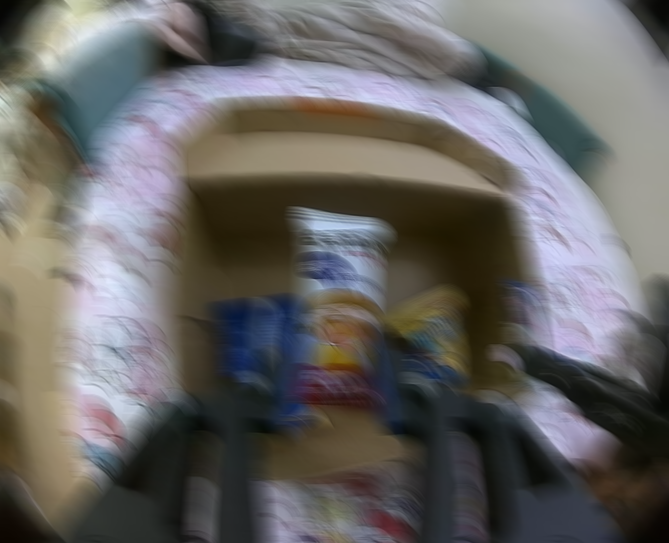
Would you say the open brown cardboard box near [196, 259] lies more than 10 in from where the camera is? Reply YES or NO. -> NO
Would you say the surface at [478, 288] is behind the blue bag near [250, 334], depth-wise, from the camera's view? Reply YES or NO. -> YES
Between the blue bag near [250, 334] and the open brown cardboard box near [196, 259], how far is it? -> 2.8 in
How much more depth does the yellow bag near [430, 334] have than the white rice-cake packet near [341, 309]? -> 3.8 in
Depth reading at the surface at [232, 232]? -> 8.2 in
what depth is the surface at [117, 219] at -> 9.3 in
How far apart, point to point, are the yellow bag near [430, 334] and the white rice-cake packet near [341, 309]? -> 5.3 in
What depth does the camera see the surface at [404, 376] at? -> 3.2 in
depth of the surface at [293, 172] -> 5.9 in
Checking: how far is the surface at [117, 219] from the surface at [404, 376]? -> 13.9 in
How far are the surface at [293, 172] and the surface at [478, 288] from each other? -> 8.9 in
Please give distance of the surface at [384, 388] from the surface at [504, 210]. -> 8.6 in
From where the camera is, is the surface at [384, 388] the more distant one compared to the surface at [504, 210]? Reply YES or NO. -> NO
